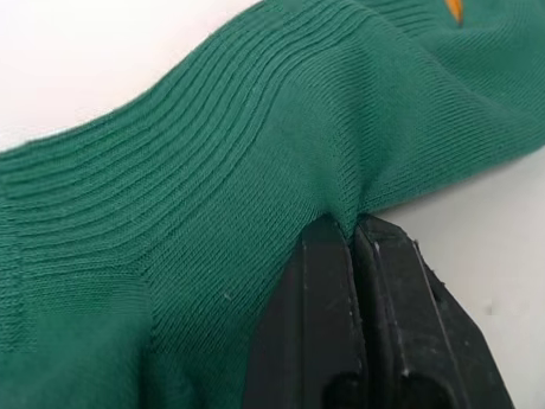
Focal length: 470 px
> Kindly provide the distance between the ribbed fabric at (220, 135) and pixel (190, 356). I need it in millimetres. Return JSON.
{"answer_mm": 46}
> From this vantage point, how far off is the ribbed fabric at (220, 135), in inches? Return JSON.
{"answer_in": 4.1}
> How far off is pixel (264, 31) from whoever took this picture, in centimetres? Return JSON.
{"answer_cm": 11.8}
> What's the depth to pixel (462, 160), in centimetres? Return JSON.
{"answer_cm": 10.0}
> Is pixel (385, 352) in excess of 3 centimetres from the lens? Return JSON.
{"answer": true}
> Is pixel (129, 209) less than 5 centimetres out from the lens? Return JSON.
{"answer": false}
